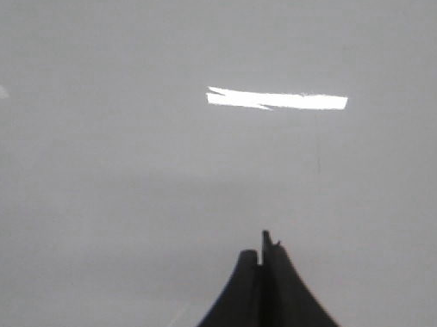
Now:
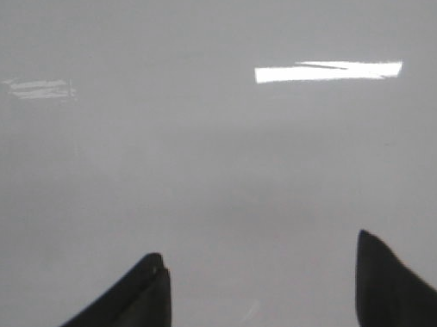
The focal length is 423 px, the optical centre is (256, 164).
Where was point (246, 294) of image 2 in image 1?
[168, 215]
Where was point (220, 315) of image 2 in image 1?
[133, 238]
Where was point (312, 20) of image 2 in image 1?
out of view
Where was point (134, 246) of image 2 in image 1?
[32, 147]
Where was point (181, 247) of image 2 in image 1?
[92, 152]
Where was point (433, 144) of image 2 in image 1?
[390, 54]
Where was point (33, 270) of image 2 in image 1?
out of view
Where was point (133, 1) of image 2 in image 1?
out of view
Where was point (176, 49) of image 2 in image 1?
out of view
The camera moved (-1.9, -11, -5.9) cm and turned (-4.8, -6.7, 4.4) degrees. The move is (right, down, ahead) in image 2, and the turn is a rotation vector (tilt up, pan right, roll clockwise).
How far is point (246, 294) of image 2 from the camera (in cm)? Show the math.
In image 1: (168, 215)
Lens distortion: small
Corrected for the turn = (168, 215) rotated by (4.8, 6.7, -4.4) degrees = (222, 183)
Shift in y = 183 − 294 = -111 px
Pixels from centre = 183 − 164 = 19 px
Depth = (focal length × move down − pixels from centre × move ahead) ÷ shift = (423 × (-11) − 19 × (-5.9)) ÷ (-111) = (-4653 − (-112.1)) ÷ (-111) = -4540.9 ÷ (-111) = 40.9 cm
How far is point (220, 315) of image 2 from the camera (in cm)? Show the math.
In image 1: (133, 238)
Lens distortion: small
Corrected for the turn = (133, 238) rotated by (4.8, 6.7, -4.4) degrees = (191, 207)
Shift in y = 207 − 315 = -108 px
Pixels from centre = 207 − 164 = 43 px
Depth = (focal length × move down − pixels from centre × move ahead) ÷ shift = (423 × (-11) − 43 × (-5.9)) ÷ (-108) = (-4653 − (-253.7)) ÷ (-108) = -4399.3 ÷ (-108) = 40.7 cm
